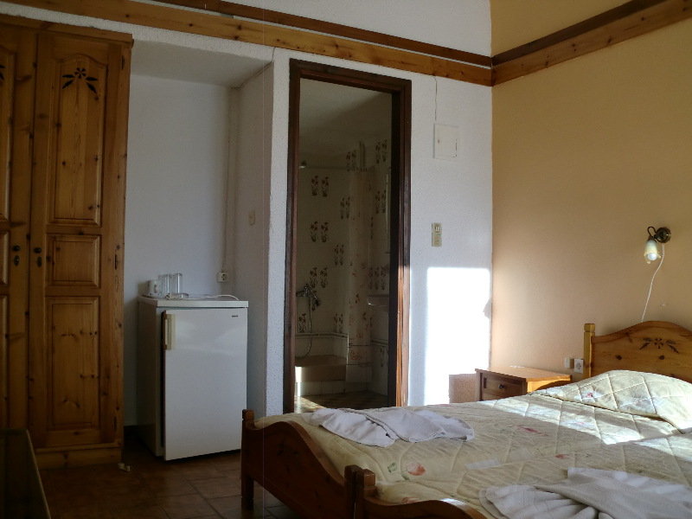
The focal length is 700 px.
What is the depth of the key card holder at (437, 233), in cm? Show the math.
Edges: (436, 222), (436, 247)
True span ≈ 16.3 cm
Apparent span = 247 - 222 = 25 px
Depth = focal length × true span / apparent span = 700 × 16.3 / 25 = 456.4 cm
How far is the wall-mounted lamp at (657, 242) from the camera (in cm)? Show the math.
Edges: (660, 226), (655, 261)
True span ≈ 18.0 cm
Apparent span = √((660 - 655)² + (261 - 226)²) = 35 px
Depth = focal length × true span / apparent span = 700 × 18.0 / 35 = 360.0 cm
